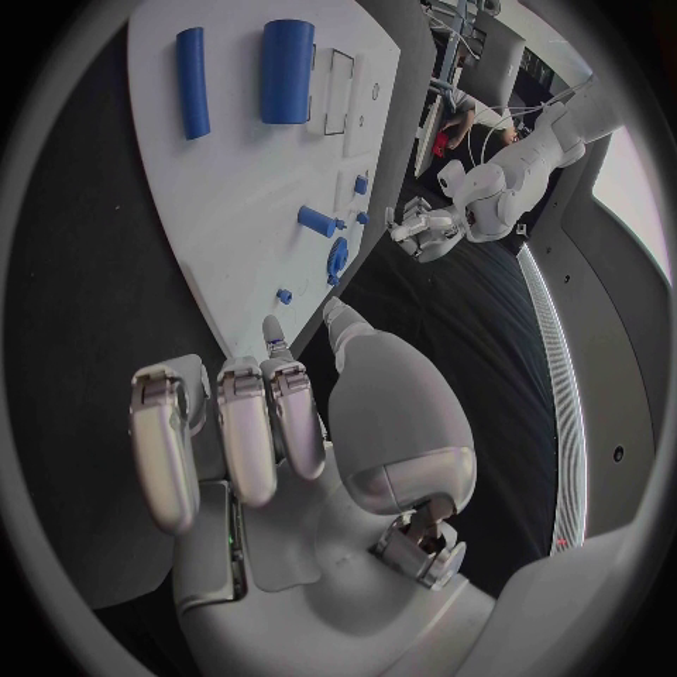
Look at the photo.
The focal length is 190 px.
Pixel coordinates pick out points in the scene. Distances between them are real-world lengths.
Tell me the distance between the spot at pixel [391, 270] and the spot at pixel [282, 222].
0.960 metres.
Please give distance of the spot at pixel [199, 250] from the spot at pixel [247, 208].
0.045 metres.
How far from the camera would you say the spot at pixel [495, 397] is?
0.725 metres.
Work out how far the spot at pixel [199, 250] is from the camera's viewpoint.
0.101 metres.
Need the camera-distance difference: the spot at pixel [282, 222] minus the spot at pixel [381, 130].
-0.095 metres.
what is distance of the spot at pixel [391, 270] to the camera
1.017 metres.
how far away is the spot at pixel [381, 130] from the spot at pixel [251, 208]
0.298 metres.
